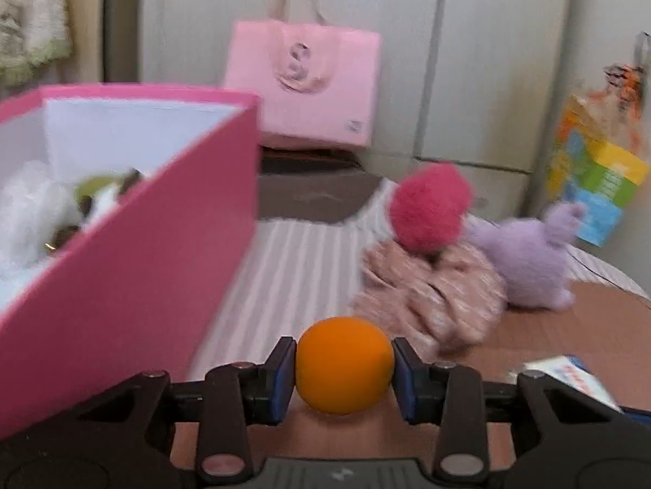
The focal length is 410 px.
Suppose the photo fades out column by column, beginning on the right. Is the pink box at x=131, y=298 gone before the middle of the picture? Answer in JSON.
=> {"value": "no"}
Is the red pompom farther from the left or right edge of the photo? Answer in JSON.
=> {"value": "left"}
One statement says the red pompom is right of the image centre; another says it is left. Which should be accepted, the second or the first? Answer in JSON.
=> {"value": "the first"}
In a left-right mirrored copy of this photo, which side shows the pink box at x=131, y=298, right or left? Answer in JSON.
=> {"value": "right"}
